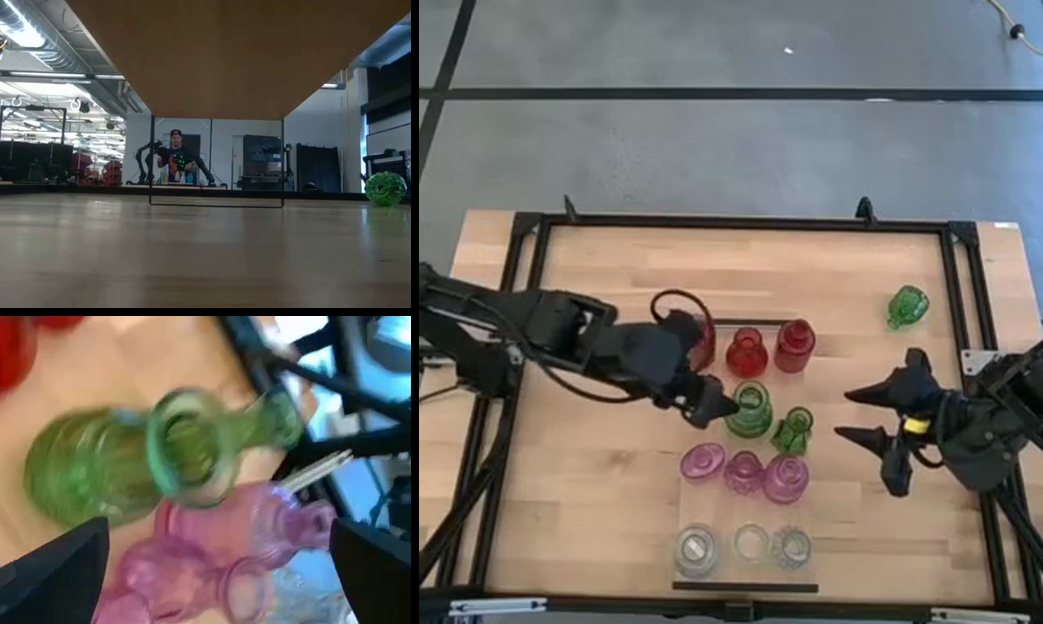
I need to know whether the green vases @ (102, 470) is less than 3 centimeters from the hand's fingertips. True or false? false
